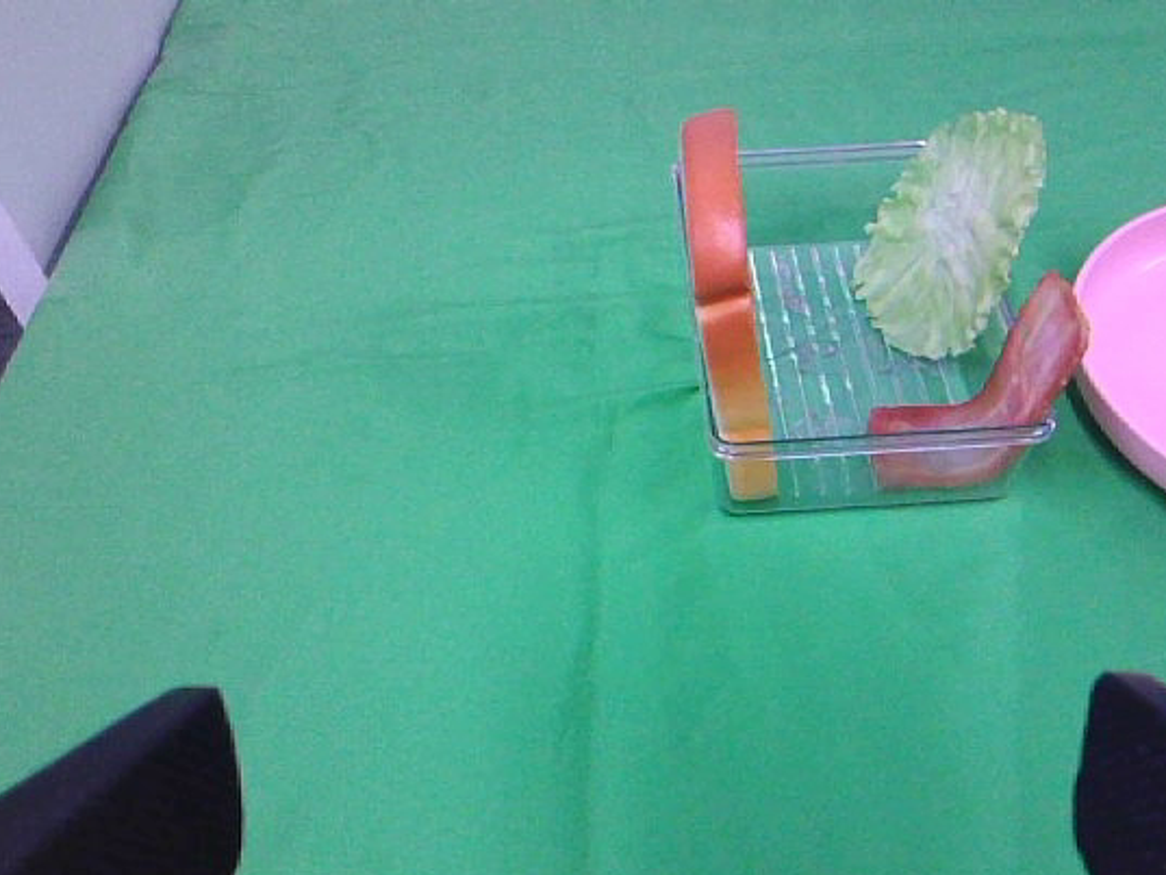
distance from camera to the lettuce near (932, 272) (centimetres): 49.8
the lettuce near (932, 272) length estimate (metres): 0.108
